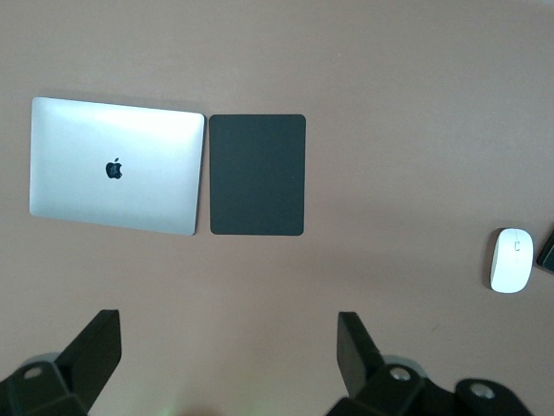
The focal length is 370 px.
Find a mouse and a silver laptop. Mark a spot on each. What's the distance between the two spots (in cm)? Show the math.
Mouse: at (512, 259), depth: about 61.1 cm
Silver laptop: at (113, 165), depth: about 63.8 cm
Offset in the image plane: about 69.2 cm
Depth offset = 63.8 - 61.1 = 2.7 cm
Distance = sqrt(offset in the image plane^2 + depth offset^2) = sqrt(69.2^2 + 2.7^2) = 69.3 cm
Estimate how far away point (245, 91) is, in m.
0.620
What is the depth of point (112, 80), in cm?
63.0
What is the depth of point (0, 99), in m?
0.644
